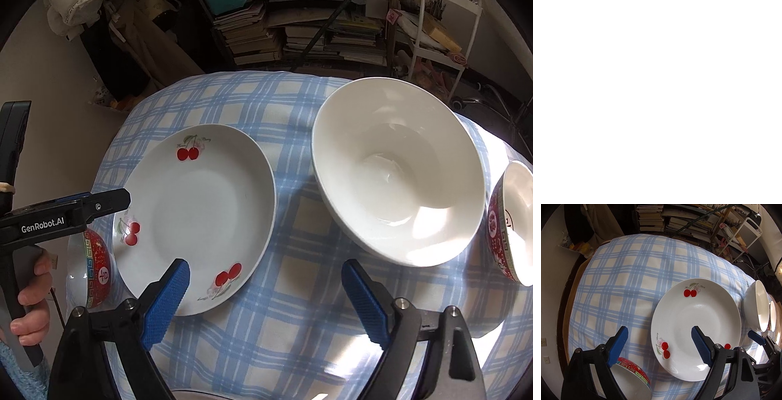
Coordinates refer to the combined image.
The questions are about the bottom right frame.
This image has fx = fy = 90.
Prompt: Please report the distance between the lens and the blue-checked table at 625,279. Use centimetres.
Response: 17.5

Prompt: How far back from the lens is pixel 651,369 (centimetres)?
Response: 13.7

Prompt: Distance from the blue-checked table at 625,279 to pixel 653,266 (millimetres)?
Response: 64

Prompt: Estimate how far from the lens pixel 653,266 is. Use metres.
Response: 0.186

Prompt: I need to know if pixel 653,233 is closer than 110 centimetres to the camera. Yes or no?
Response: yes

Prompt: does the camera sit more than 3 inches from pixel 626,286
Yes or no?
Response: yes

